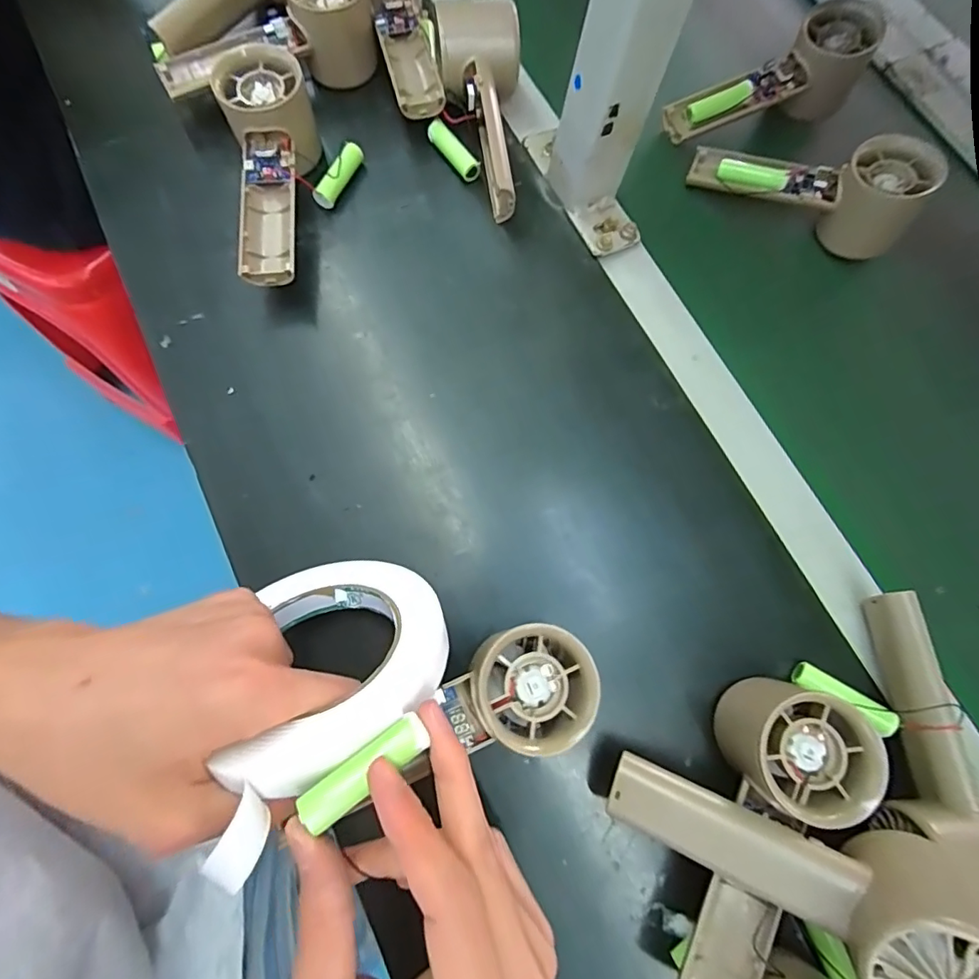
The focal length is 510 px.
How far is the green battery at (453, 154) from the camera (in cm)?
37.6
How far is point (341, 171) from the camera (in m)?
0.361
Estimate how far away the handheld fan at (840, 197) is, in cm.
37.6
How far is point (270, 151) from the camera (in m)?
0.317
